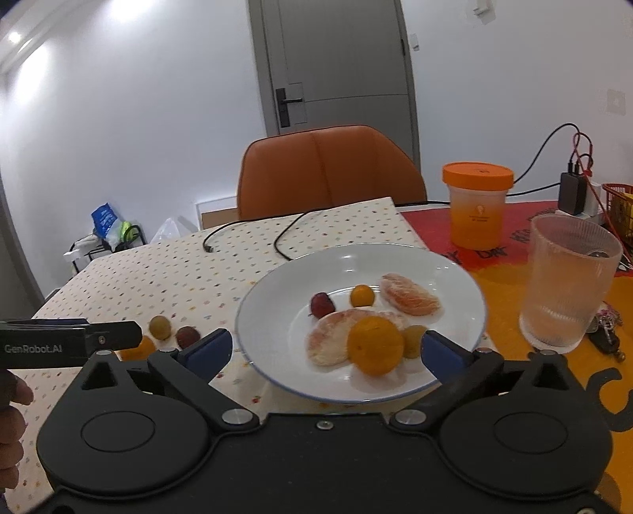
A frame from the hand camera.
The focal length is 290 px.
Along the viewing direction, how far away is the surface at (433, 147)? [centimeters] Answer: That's 142.4 cm.
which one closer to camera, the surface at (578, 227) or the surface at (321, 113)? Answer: The closer one is the surface at (578, 227).
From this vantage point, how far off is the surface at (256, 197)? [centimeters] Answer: 59.9 cm.
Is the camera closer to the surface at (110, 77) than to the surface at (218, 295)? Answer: no
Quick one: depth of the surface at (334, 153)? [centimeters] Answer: The depth is 70.3 cm.
